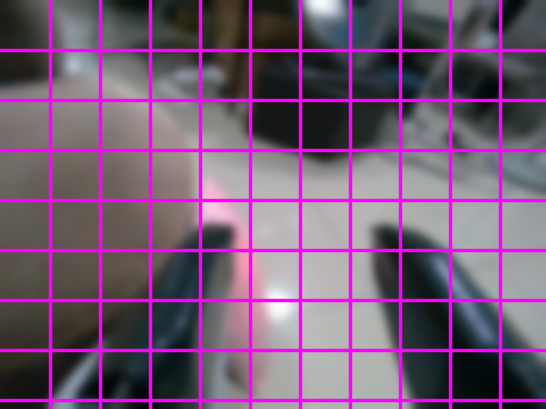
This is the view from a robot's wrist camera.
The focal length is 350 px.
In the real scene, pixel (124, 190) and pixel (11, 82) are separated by 48.0 cm, point to point.
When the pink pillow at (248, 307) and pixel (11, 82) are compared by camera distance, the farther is pixel (11, 82).
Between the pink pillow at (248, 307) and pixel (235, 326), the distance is 4.3 cm.
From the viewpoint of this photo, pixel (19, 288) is 39.9 cm away.
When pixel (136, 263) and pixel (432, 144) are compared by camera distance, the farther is pixel (432, 144).
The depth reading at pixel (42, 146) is 55.8 cm.
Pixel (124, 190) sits 54.3 cm from the camera.
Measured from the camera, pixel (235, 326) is 61.0 cm away.
